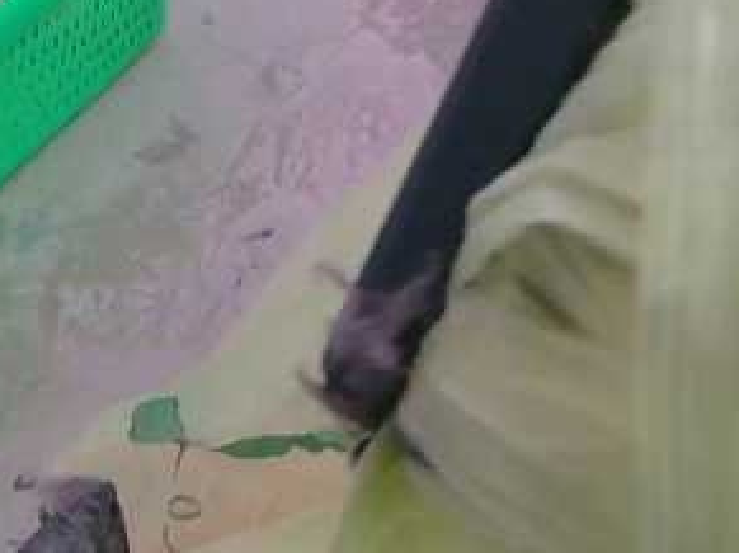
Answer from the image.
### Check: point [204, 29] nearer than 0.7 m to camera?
yep

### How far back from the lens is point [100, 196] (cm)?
Depth: 41.7 cm.

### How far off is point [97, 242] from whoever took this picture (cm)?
39.9 cm from the camera.

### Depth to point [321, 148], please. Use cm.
Around 43.4 cm.

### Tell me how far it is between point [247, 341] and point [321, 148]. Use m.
Best guess: 0.115 m.

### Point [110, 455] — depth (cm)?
Around 32.6 cm.

